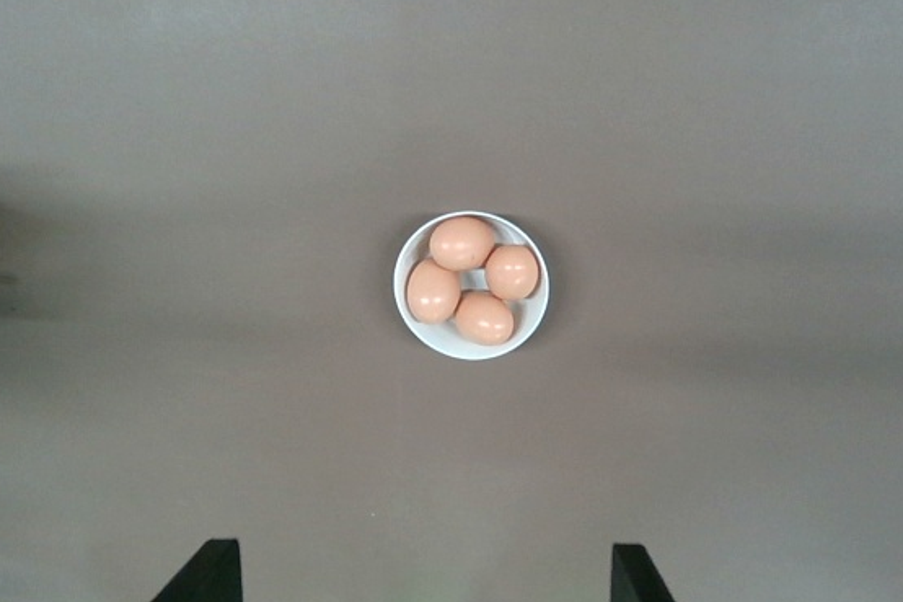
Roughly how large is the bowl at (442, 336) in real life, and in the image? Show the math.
True span ≈ 12.2 cm
Edges: (416, 230), (526, 340)
Span in the image = sqrt((526 - 416)^2 + (340 - 230)^2) = 156 px
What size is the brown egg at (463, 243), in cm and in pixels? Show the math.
True span ≈ 4.8 cm
Edges: (429, 243), (493, 243)
Span in the image = 493 - 429 = 64 px
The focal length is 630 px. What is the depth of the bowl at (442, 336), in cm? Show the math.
Distance from the camera = focal length * true span / span in the image = 630 * 12.2 / 156 = 49.3 cm
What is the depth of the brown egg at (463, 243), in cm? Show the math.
Distance from the camera = focal length * true span / span in the image = 630 * 4.8 / 64 = 47.2 cm
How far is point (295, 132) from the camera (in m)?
0.501
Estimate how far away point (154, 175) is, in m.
0.524
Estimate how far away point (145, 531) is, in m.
0.669
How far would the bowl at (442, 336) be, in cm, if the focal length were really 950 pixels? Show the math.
Distance from the camera = focal length * true span / span in the image = 950 * 12.2 / 156 = 74.3 cm
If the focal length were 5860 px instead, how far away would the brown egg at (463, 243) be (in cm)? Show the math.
Distance from the camera = focal length * true span / span in the image = 5860 * 4.8 / 64 = 439.5 cm
